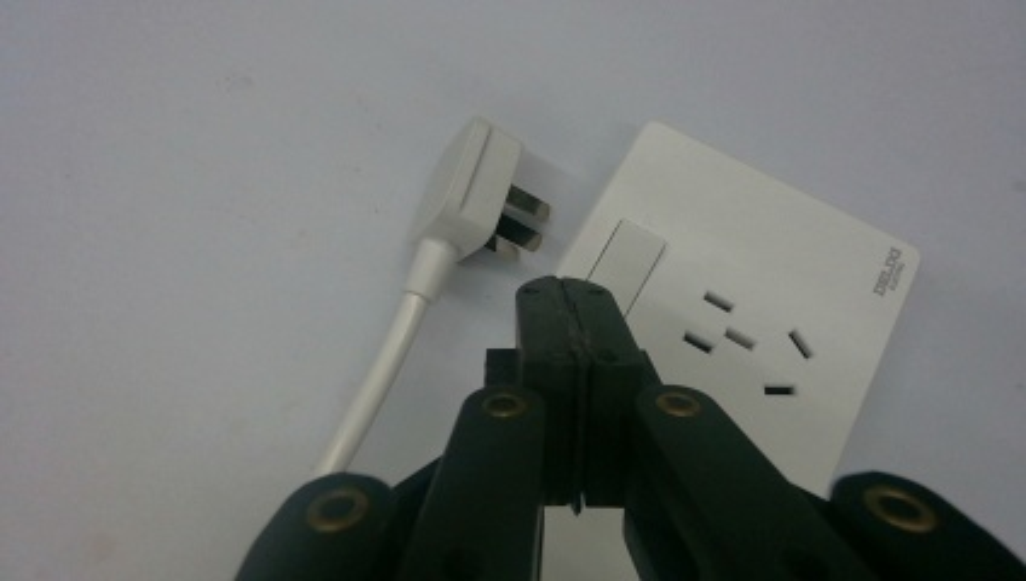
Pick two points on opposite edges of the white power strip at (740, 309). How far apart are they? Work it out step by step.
Physical size ≈ 8.3 cm
Endpoints: (580, 230), (871, 374)
Size in pixels = √((871 − 580)² + (374 − 230)²) = 325 px
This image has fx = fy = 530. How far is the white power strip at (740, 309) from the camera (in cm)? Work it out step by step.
Distance = focal length × physical size / size in pixels = 530 × 8.3 / 325 = 13.5 cm
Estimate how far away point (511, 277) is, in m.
0.170
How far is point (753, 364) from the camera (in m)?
0.135
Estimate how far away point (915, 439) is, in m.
0.152
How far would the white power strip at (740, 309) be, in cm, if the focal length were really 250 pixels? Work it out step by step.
Distance = focal length × physical size / size in pixels = 250 × 8.3 / 325 = 6.4 cm
